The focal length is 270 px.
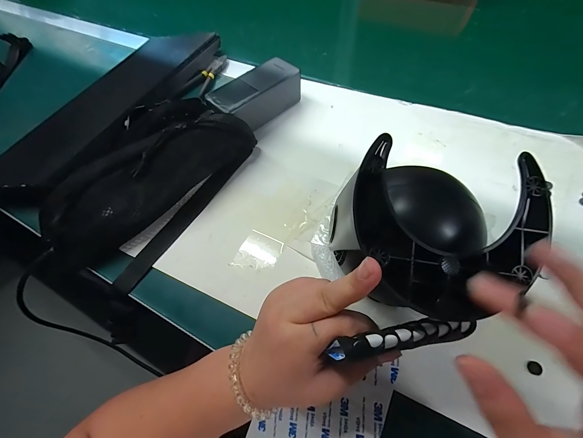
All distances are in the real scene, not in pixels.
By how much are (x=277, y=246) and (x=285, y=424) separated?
16.2cm

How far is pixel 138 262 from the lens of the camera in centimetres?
30.7

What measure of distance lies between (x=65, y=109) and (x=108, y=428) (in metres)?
0.41

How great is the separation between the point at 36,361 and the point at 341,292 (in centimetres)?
202.6

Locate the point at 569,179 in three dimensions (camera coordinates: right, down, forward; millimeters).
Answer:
(316, -45, 310)

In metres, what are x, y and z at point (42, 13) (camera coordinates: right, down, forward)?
(-0.707, -0.584, 0.775)

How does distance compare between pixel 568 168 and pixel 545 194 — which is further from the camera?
pixel 568 168

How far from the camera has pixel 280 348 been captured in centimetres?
17.1

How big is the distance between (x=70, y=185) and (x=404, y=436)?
436mm

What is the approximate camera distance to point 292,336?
168mm

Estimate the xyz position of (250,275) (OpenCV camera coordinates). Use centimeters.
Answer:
(-4.3, 6.1, 29.1)

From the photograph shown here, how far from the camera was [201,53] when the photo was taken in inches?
17.45

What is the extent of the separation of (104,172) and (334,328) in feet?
0.97

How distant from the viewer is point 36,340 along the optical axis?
141.6 cm

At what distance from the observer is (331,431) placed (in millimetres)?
224

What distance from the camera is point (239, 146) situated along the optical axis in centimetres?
34.6

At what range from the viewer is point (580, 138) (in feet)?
1.07

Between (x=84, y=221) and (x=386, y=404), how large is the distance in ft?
1.13

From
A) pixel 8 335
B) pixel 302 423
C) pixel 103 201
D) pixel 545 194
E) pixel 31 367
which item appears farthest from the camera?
pixel 31 367

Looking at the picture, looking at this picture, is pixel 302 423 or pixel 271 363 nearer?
pixel 271 363

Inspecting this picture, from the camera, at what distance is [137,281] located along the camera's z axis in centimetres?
29.9

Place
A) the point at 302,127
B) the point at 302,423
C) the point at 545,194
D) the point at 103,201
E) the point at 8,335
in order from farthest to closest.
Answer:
1. the point at 8,335
2. the point at 302,127
3. the point at 103,201
4. the point at 302,423
5. the point at 545,194
